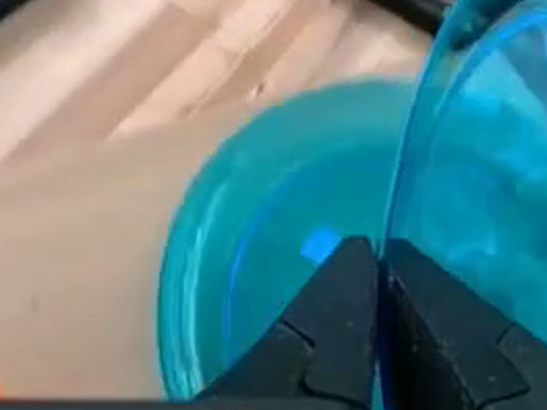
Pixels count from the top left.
| pixel 351,307 distance to camera (inches) | 3 |
| lens-to-pixel 127,17 distance (inches) | 16 |
| far object pixel 490,355 vs pixel 152,369 | pixel 152,369 |
